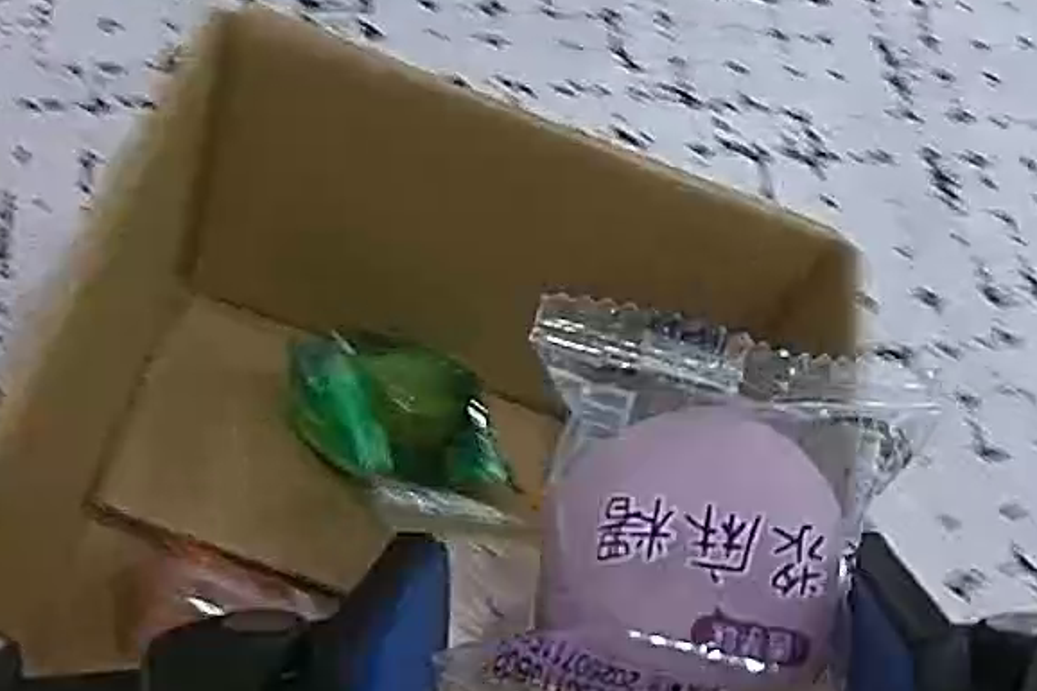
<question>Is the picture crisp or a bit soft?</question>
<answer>A bit soft and grainy</answer>
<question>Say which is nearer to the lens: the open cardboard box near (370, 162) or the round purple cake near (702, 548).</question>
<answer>the round purple cake</answer>
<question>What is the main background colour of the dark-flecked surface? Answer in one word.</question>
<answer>White</answer>
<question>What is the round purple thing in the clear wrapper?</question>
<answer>It looks like an individually wrapped snack cake with dark printed characters on it.</answer>
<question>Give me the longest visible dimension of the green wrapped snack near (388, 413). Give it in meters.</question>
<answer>0.05 metres</answer>
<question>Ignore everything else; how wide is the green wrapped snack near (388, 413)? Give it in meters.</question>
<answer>0.03 metres</answer>
